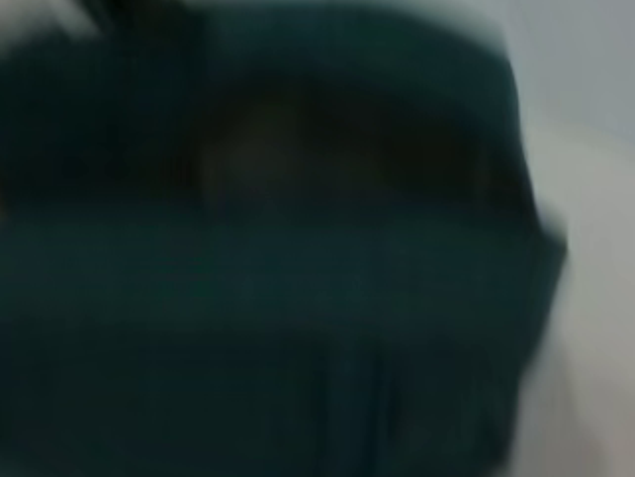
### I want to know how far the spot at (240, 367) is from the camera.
That's 36.1 cm.

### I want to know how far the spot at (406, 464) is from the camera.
That's 41.5 cm.

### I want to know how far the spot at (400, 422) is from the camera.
That's 38.7 cm.

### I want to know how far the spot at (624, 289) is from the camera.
That's 58.2 cm.

